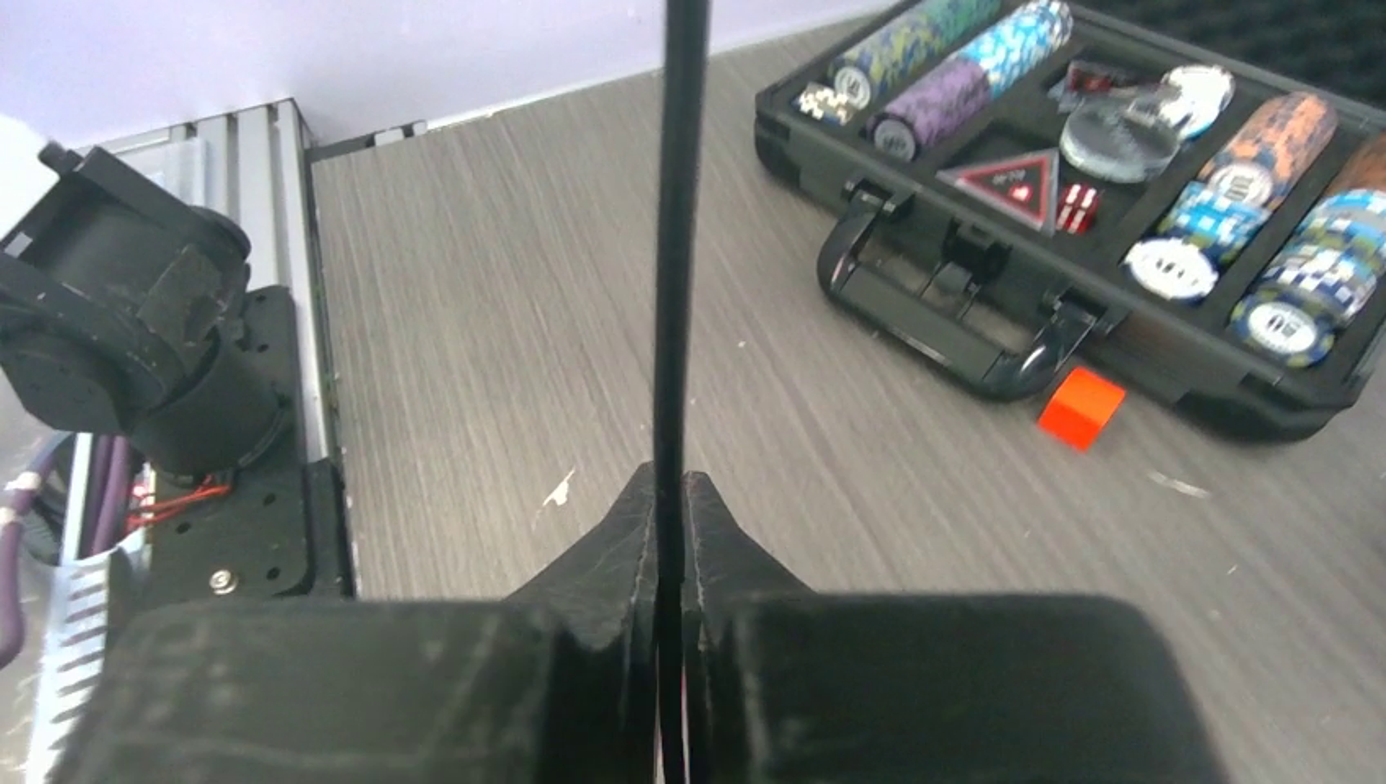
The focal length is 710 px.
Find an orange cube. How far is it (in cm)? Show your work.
Pixel: (1084, 400)
Endpoints: (1062, 440), (1099, 377)
Size in pixels = √((1099 − 1062)² + (440 − 377)²) = 73 px
Physical size ≈ 3.4 cm
Depth = focal length × physical size ÷ size in pixels = 710 × 3.4 ÷ 73 = 33.1 cm
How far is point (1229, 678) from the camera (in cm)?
28.1
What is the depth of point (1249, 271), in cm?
33.2
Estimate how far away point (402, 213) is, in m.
0.465
